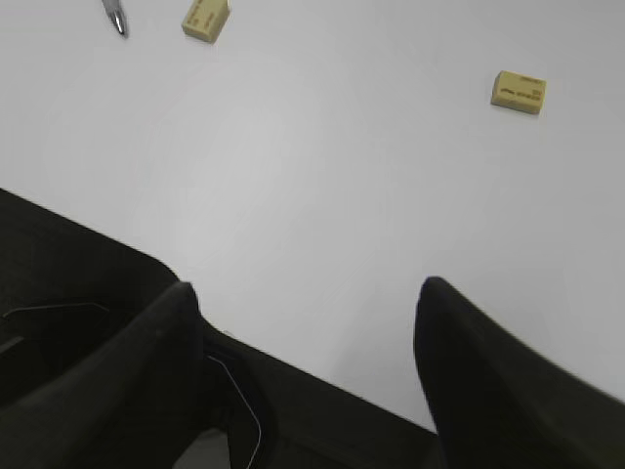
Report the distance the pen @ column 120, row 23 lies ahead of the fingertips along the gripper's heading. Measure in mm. 272 mm more.
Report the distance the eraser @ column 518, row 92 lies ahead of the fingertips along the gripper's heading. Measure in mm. 227 mm more.
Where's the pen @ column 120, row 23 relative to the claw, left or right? Left for the pen @ column 120, row 23.
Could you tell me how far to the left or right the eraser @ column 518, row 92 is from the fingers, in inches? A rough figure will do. Roughly 6 in right for the eraser @ column 518, row 92.
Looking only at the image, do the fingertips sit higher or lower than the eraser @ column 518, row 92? In the image, the fingertips appear lower than the eraser @ column 518, row 92.
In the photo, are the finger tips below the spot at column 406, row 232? Yes.
